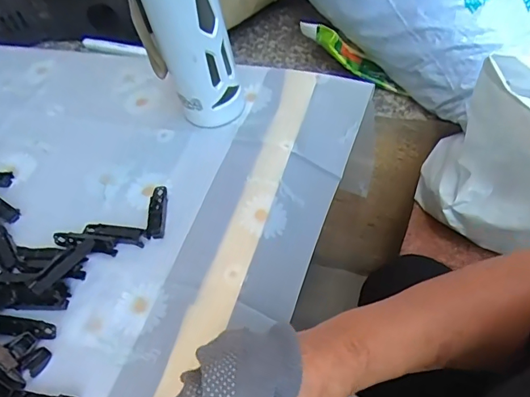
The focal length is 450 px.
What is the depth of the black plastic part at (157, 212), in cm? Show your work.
Edges: (160, 186), (154, 239)
Physical size: about 5.4 cm
Apparent size = sqrt((160 - 154)^2 + (239 - 186)^2) = 53 px
Distance = focal length * physical size / apparent size = 450 * 5.4 / 53 = 45.8 cm
